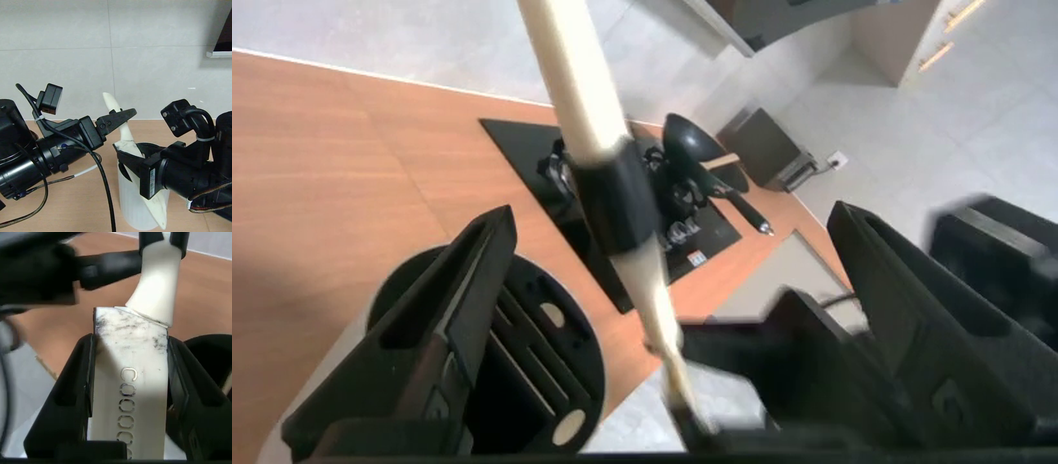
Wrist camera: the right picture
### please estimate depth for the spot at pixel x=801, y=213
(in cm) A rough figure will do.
About 172 cm

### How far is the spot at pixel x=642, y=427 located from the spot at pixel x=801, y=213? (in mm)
About 1034 mm

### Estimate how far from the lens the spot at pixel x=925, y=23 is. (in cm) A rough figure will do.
About 111 cm

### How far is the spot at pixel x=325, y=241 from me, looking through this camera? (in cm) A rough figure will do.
About 38 cm

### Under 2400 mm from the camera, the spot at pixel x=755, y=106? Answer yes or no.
Yes

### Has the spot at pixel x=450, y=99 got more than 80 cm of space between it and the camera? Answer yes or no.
No

